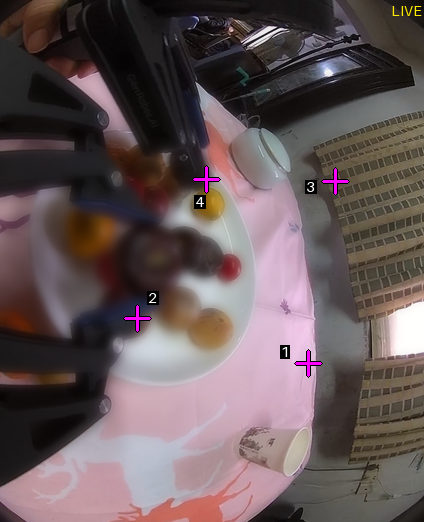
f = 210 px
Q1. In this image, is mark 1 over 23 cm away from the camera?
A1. Yes.

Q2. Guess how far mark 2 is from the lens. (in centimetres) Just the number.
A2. 9.2

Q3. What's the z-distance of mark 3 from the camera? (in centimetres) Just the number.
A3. 84.8

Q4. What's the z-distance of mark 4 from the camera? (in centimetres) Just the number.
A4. 13.9

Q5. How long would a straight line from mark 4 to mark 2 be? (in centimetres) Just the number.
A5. 10.1

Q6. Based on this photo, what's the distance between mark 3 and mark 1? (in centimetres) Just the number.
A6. 86.1

